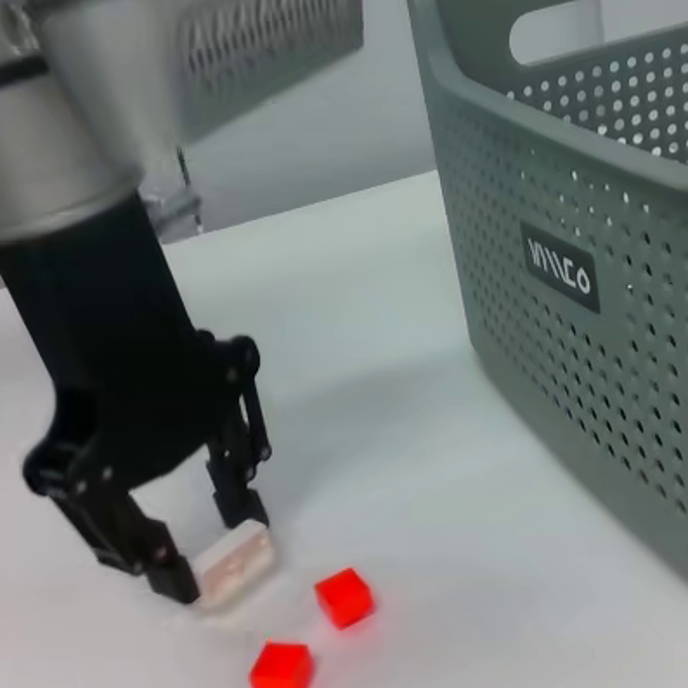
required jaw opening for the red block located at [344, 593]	1.7 cm
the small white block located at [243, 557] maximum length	3.4 cm
